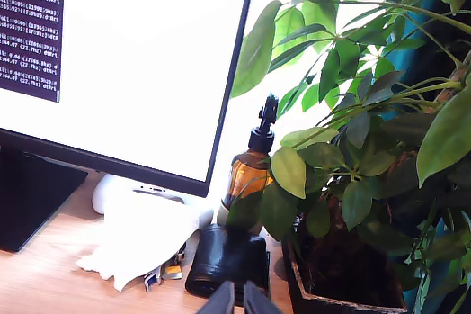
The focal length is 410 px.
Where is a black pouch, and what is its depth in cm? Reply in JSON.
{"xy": [225, 258], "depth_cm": 48.7}
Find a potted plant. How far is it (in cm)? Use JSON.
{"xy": [361, 179], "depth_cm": 36.9}
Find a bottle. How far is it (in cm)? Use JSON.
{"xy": [249, 174], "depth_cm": 51.1}
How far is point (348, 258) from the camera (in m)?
0.523
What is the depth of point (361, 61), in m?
0.485
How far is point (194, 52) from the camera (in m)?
0.357
